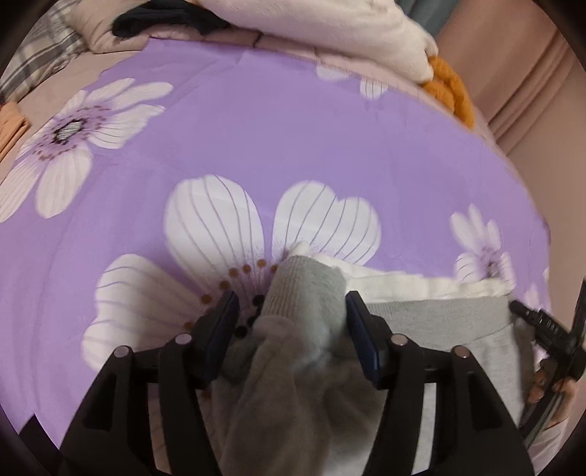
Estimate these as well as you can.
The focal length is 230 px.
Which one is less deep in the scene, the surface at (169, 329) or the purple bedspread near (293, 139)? the surface at (169, 329)
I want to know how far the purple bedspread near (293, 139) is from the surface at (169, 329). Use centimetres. 19.6 centimeters
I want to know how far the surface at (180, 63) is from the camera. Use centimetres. 23.6 centimeters
